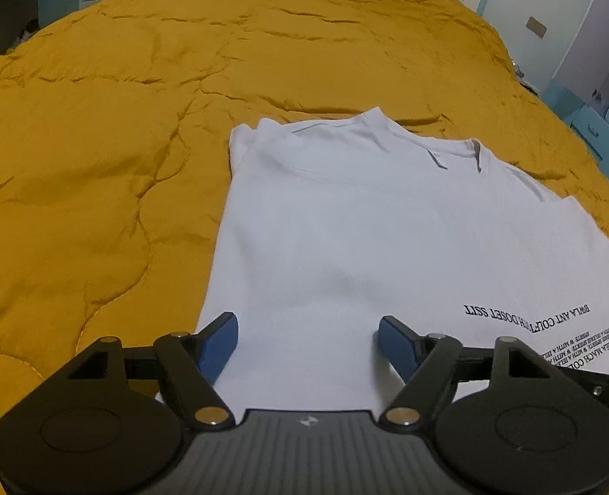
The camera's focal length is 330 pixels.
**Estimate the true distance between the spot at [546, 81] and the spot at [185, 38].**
102.3 in

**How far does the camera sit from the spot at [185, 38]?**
15.4 in

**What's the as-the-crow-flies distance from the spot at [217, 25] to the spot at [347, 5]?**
34.3 in

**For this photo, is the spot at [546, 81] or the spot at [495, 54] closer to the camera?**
the spot at [495, 54]

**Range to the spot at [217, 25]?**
18.6 in

